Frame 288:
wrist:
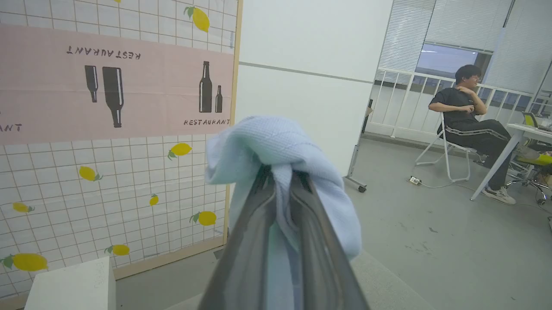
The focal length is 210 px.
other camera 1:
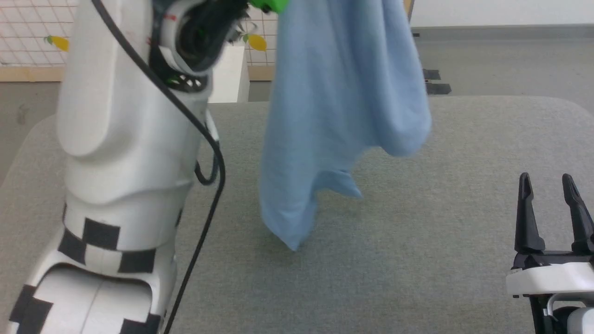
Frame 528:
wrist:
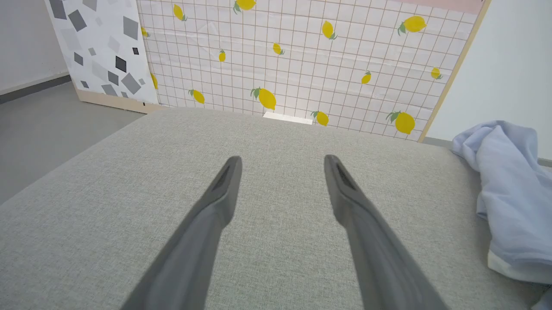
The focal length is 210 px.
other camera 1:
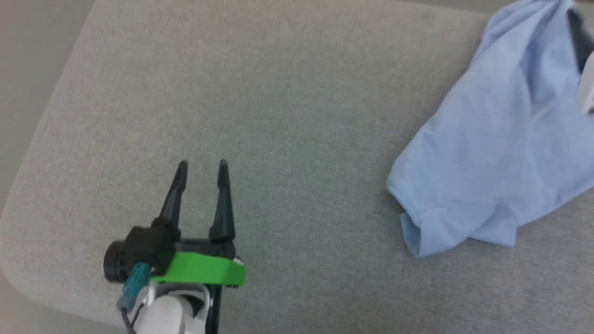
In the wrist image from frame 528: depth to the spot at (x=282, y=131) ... 38.8 centimeters
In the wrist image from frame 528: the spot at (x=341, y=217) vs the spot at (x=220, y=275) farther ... the spot at (x=220, y=275)
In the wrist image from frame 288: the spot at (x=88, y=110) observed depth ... 59.6 centimeters
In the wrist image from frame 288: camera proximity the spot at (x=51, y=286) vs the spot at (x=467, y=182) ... the spot at (x=51, y=286)
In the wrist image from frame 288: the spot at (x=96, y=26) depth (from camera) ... 54.2 centimeters
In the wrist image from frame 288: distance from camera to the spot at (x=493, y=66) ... 307.0 centimeters
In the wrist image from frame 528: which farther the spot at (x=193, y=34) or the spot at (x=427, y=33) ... the spot at (x=193, y=34)
